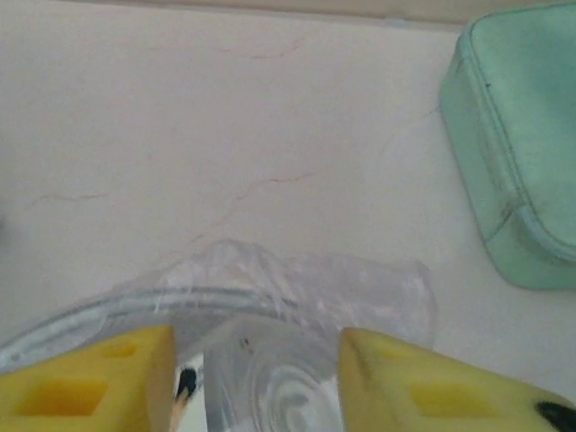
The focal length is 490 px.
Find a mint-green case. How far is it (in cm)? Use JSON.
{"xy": [545, 89], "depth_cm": 42.3}
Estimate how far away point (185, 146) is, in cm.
54.5
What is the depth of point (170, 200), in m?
0.52
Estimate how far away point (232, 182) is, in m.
0.52
